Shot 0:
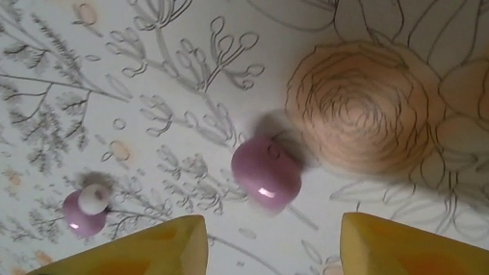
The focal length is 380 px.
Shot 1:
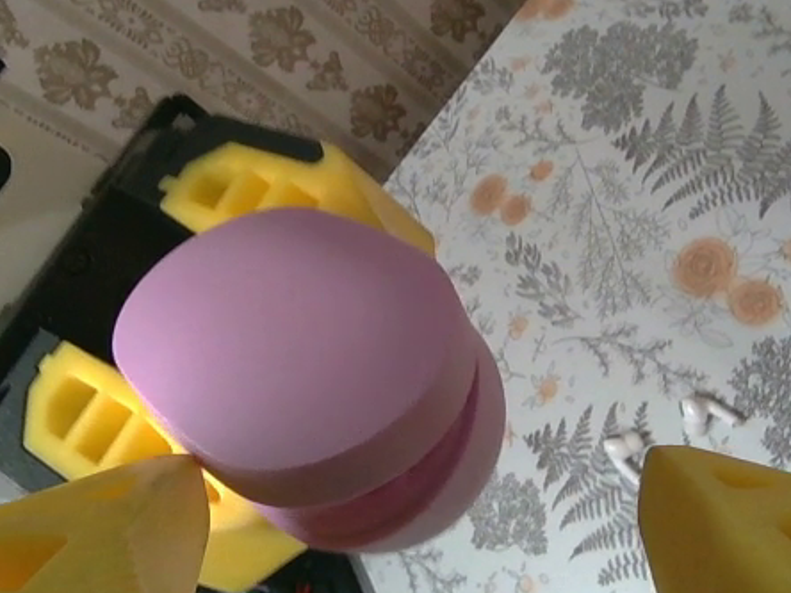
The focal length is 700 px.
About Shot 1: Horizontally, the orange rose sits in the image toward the right.
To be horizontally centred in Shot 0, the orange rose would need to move left.
